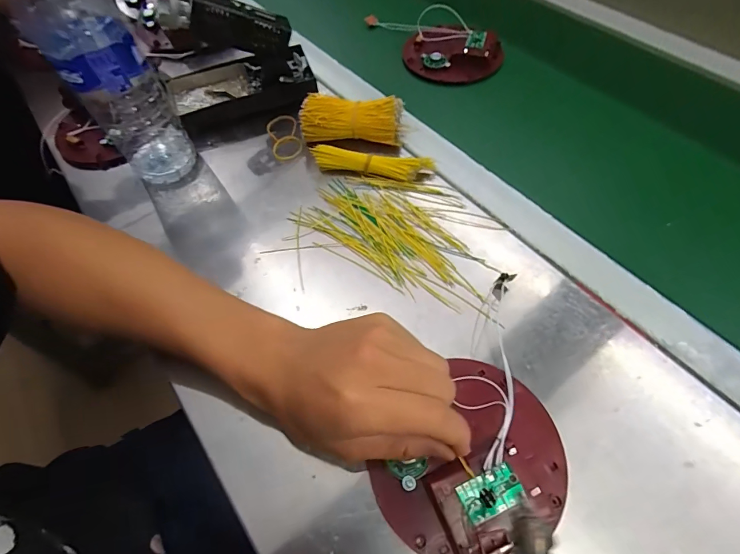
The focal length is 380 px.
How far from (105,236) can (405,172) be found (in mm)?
258

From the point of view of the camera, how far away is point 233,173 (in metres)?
0.43

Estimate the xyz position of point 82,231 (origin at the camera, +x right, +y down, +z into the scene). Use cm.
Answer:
(-22.1, -3.5, 29.3)

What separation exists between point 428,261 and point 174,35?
1.619 ft

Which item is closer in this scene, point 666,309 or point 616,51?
point 666,309

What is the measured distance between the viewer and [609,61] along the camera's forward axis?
25.69 inches

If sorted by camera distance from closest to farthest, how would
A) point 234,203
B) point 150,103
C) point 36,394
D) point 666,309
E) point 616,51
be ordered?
1. point 666,309
2. point 150,103
3. point 234,203
4. point 616,51
5. point 36,394

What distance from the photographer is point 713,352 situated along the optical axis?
0.27 metres

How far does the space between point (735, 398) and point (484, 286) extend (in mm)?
179

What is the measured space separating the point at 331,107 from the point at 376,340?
26.7 cm

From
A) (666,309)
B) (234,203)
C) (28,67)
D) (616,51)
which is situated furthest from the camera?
(616,51)

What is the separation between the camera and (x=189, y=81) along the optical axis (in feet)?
1.52

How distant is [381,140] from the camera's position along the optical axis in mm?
392

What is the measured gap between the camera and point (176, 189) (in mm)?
410

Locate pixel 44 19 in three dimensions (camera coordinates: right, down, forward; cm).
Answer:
(-27.2, -21.6, 31.8)

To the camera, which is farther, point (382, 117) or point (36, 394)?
point (36, 394)

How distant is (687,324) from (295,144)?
0.38 meters

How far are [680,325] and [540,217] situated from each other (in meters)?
0.13

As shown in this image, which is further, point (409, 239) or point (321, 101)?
point (321, 101)

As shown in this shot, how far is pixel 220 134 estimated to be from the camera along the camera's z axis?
0.43m

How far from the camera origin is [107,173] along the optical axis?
1.403ft

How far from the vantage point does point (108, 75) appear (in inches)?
11.89

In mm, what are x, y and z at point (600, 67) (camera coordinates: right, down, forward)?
(404, -368, 667)
